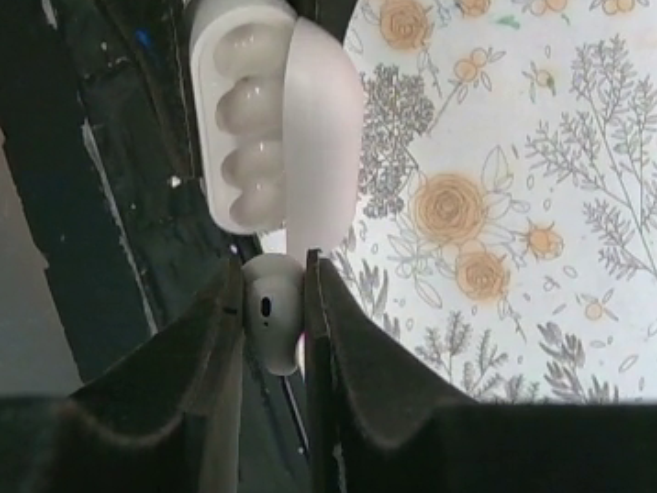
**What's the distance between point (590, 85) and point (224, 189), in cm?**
29.0

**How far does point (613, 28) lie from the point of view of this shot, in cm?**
38.9

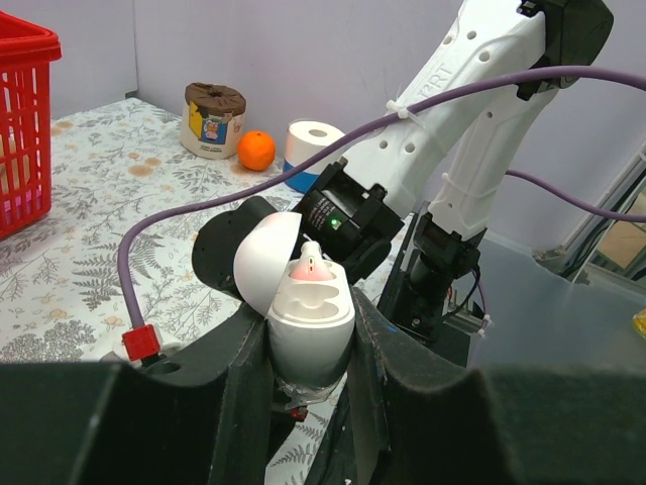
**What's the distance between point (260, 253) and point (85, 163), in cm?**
69.2

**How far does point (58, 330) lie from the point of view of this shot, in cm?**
42.4

